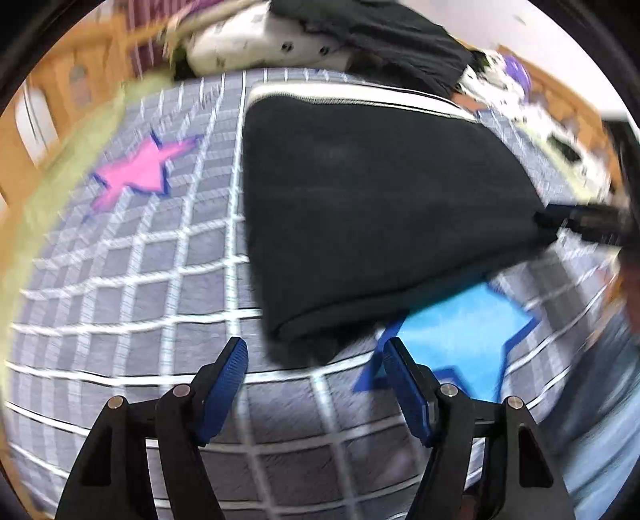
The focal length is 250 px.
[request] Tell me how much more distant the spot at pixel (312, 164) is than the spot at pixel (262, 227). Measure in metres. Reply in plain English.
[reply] The spot at pixel (312, 164) sits 0.030 m further back.
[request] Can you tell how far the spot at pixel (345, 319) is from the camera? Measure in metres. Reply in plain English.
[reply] Depth: 0.116 m.
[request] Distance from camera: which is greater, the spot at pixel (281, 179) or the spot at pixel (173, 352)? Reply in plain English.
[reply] The spot at pixel (281, 179) is further away.
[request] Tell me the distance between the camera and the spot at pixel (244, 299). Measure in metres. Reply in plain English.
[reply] Somewhere near 0.152 m.
